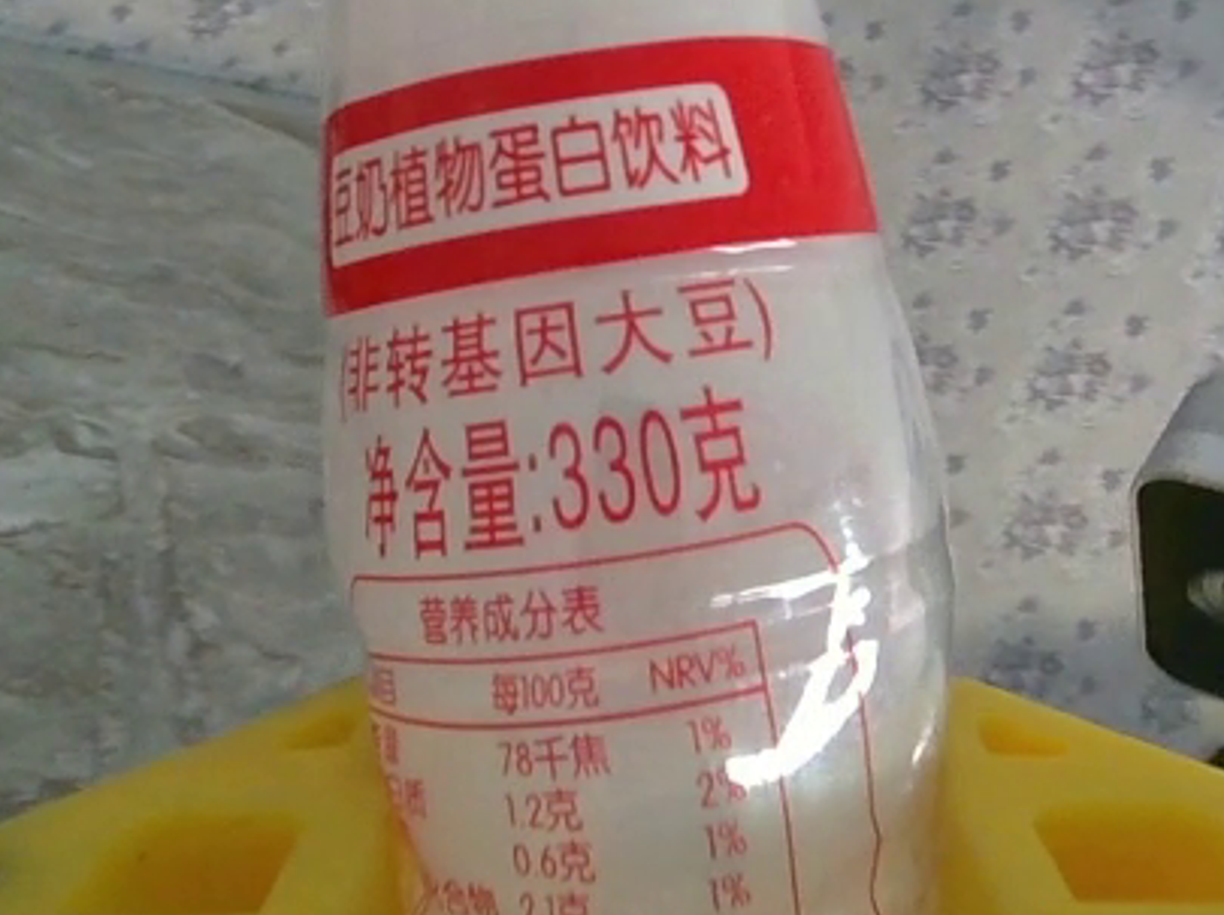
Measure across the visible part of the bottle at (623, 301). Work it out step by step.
True size ≈ 3.8 cm
Endpoints: (327, 301), (896, 301)
Size in the image = 896 − 327 = 569 px
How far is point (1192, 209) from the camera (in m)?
0.638
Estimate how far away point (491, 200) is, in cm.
7.2
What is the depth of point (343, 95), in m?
0.080
